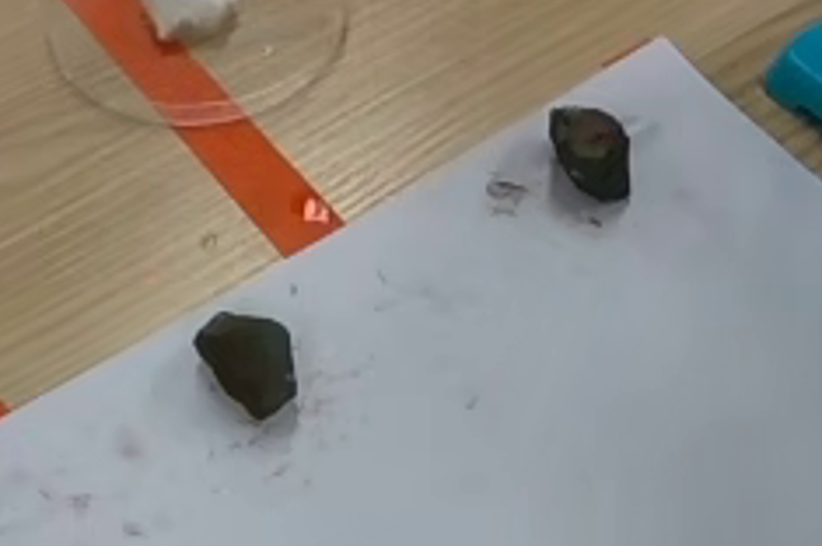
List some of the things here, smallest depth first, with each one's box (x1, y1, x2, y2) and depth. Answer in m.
- dark rock: [192, 312, 297, 420], 0.330 m
- dark rock: [549, 105, 630, 203], 0.361 m

